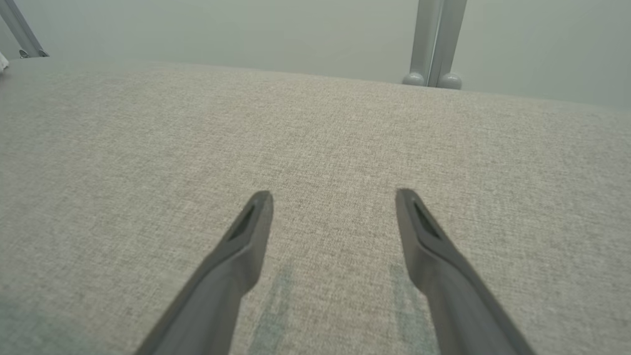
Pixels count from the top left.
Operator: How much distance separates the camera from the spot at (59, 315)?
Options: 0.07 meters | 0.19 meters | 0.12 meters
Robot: 0.12 meters
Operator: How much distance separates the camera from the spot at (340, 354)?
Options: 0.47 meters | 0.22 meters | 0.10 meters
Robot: 0.10 meters
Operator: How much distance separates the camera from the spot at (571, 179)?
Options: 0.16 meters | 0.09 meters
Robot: 0.16 meters
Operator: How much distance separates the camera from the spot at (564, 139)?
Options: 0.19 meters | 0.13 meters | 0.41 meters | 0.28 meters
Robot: 0.19 meters
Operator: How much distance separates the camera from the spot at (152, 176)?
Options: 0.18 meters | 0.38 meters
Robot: 0.18 meters
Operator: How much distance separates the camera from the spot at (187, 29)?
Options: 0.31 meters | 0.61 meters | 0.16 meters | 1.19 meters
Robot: 0.61 meters
